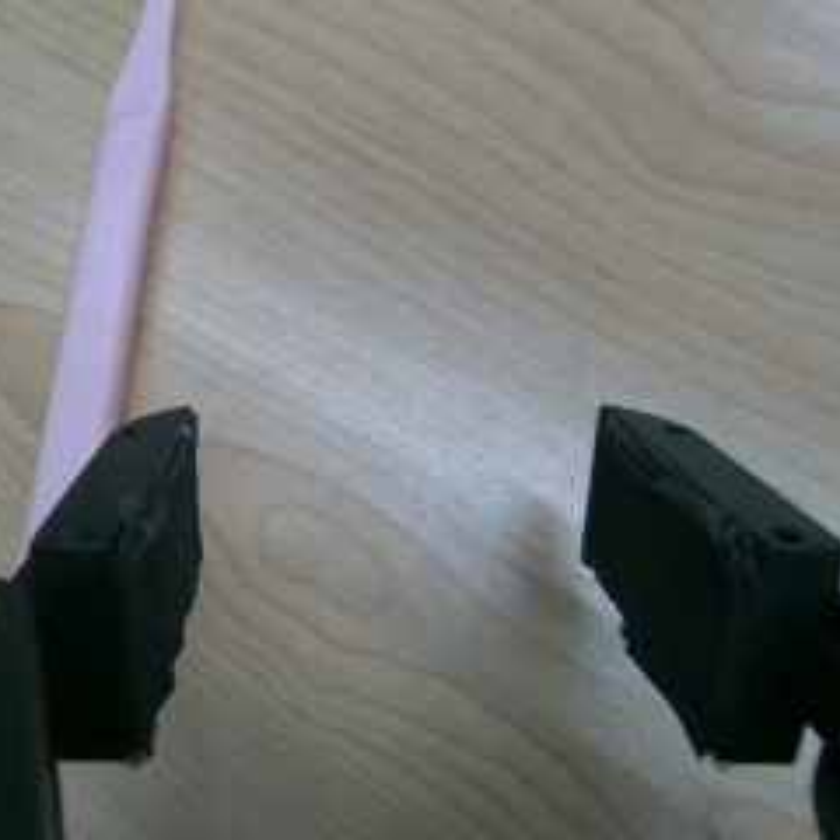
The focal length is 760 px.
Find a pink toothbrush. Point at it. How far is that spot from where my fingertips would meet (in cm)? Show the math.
Where the fingertips would meet: at (388, 463), depth ≈ 11.2 cm
Pink toothbrush: at (103, 299), depth ≈ 13.9 cm
Ahead = object depth - fingertip depth = 13.9 - 11.2 = 2.7 cm
Right of the fingertips ≈ -5.0 cm
Down from the fingertips ≈ -2.8 cm
Total distance = √(ahead² + right² + down²) = √(2.7² + (-5.0)² + (-2.8)²) = 6.3 cm
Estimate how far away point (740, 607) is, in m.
0.068
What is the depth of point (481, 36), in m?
0.158
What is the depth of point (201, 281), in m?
0.145
